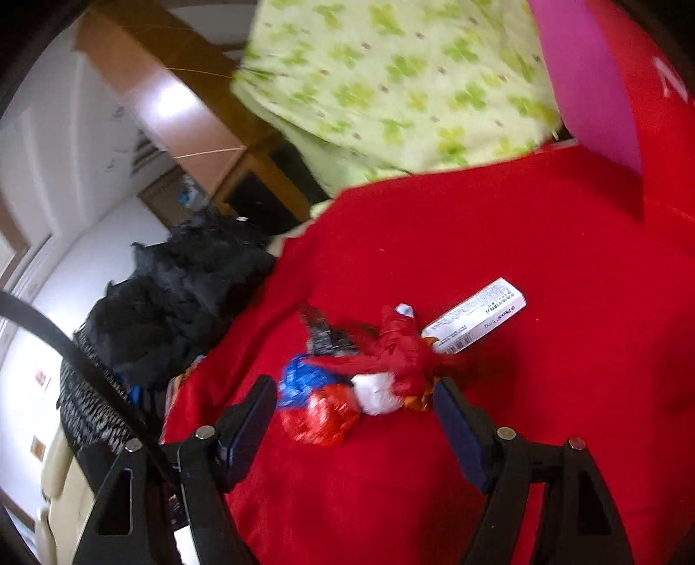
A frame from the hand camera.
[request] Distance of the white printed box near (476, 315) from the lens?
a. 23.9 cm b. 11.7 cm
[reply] a. 23.9 cm
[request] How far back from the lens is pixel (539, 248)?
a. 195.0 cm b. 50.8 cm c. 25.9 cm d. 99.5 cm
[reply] c. 25.9 cm
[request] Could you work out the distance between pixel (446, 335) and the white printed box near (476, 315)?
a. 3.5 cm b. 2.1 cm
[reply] a. 3.5 cm
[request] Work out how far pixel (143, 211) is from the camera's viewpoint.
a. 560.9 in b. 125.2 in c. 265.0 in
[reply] b. 125.2 in
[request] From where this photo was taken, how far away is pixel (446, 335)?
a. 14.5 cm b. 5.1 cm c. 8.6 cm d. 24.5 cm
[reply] d. 24.5 cm
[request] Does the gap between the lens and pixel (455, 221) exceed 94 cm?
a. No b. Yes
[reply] a. No
